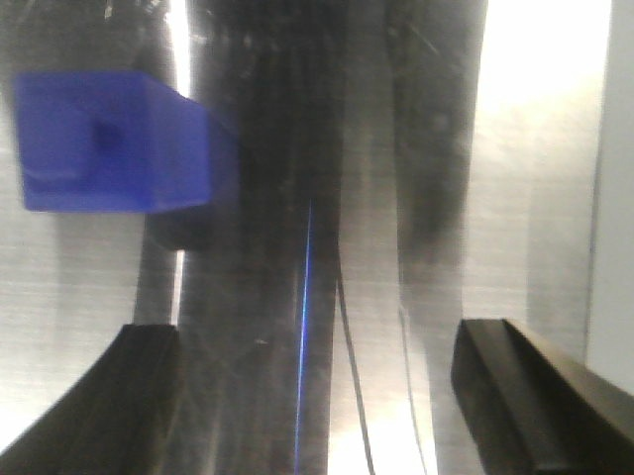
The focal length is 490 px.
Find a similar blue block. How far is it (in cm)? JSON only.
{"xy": [111, 141], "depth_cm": 14.2}
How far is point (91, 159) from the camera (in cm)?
14.5
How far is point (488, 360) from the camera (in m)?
0.10
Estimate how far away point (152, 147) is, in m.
0.15
